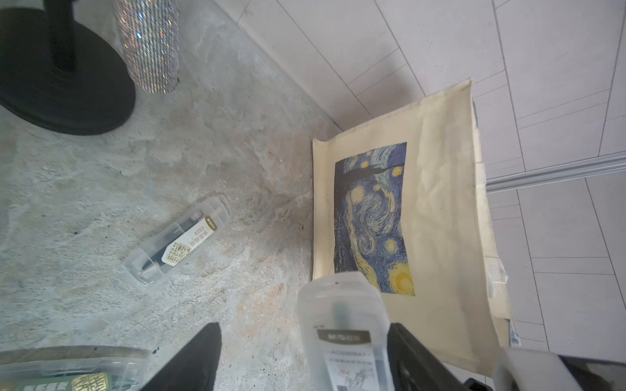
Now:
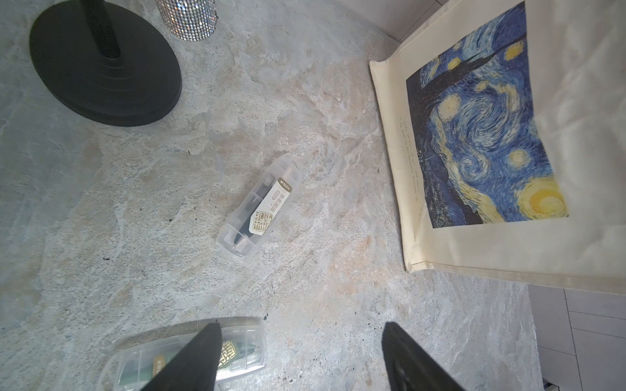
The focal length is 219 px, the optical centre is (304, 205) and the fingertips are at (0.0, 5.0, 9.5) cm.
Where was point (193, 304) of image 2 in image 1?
[73, 327]
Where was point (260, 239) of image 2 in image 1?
[172, 269]
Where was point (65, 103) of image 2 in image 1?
out of view
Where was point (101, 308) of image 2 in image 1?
out of view
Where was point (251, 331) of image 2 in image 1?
[133, 364]
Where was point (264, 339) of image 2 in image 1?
[146, 375]
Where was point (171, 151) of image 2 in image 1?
[101, 167]
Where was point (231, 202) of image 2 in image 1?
[151, 228]
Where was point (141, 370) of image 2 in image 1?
out of view
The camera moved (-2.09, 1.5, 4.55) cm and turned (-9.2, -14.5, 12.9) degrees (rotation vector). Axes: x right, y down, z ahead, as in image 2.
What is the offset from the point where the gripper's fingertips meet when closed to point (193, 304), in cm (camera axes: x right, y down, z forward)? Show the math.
Same point in image 1: (73, 327)
Lens distortion: small
With the camera's turn undone = (73, 327) rotated by (9.2, 14.5, -12.9) degrees = (198, 299)
Disparity in x = 198 − 193 = 5 px, too small to triangulate
Estimated depth ≈ 21.6 cm
Right of the camera ≈ -10.8 cm
Down from the camera ≈ 9.2 cm
Offset = (right, down, depth) − fingertips = (-10.8, 9.2, 21.6) − (0.0, 5.0, 9.5) = (-10.8, 4.2, 12.1) cm
Would closing now pinch that exact spot? no
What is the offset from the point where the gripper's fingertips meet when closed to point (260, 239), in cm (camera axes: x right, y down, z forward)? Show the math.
Same point in image 1: (172, 269)
Lens distortion: small
With the camera's turn undone = (172, 269) rotated by (9.2, 14.5, -12.9) degrees = (253, 246)
Disparity in x = 253 − 260 = -7 px, too small to triangulate
Estimated depth ≈ 24.3 cm
Right of the camera ≈ -4.8 cm
Down from the camera ≈ 3.5 cm
Offset = (right, down, depth) − fingertips = (-4.8, 3.5, 24.3) − (0.0, 5.0, 9.5) = (-4.8, -1.5, 14.8) cm
Would closing now pinch that exact spot? no
